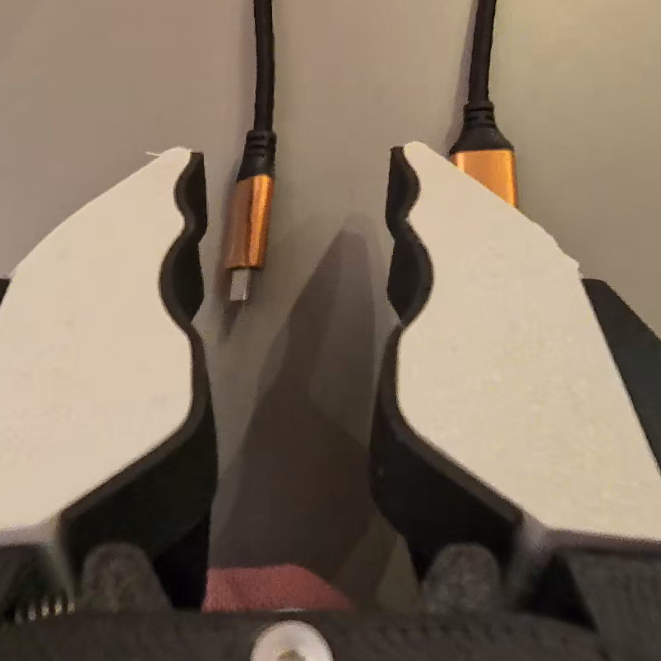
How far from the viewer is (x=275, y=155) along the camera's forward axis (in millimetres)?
149

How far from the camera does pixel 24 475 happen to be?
0.226ft

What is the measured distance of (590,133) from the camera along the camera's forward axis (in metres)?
0.160

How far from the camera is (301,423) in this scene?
150mm
